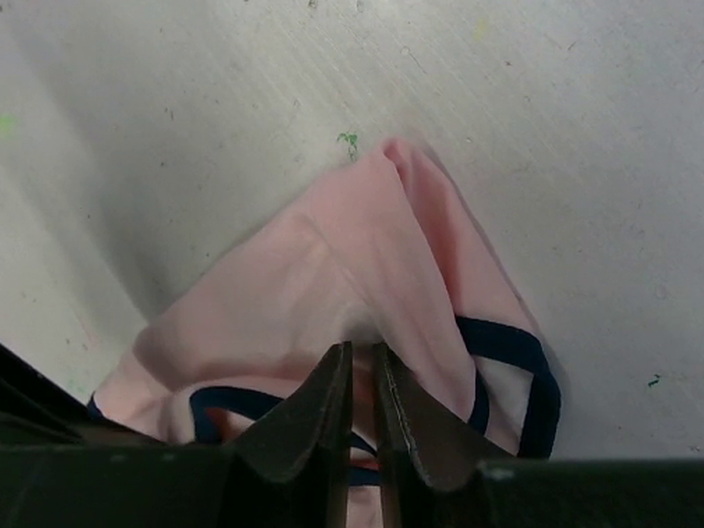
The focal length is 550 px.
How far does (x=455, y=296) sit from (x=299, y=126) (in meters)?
0.06

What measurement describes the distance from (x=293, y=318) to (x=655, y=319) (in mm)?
96

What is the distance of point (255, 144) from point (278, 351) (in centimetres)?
6.4

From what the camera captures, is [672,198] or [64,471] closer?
[64,471]

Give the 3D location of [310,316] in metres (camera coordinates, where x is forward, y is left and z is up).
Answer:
(0.159, 0.012, -0.015)

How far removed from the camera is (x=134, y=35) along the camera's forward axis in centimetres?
16.7

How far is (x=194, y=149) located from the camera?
0.17 m

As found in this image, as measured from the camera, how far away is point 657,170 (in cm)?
9.9

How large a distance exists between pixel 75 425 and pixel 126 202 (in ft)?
0.26

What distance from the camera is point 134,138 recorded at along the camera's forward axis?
18.5 cm

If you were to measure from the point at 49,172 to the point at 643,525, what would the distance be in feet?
0.80

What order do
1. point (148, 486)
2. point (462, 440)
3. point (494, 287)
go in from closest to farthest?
point (148, 486) → point (462, 440) → point (494, 287)

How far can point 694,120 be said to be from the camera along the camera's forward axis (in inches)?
3.68

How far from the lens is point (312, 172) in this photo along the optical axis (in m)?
0.15

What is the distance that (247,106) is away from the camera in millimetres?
152

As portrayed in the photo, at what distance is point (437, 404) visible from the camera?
0.10 metres

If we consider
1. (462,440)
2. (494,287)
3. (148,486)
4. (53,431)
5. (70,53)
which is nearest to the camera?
(148,486)

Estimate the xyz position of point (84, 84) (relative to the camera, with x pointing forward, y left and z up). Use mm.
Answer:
(190, 93, 63)

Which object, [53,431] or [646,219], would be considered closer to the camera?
[646,219]

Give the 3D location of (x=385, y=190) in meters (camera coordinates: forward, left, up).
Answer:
(0.130, -0.008, 0.018)

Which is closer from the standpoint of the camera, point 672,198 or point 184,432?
point 672,198

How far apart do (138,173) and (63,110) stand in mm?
44

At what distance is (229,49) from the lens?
148 mm
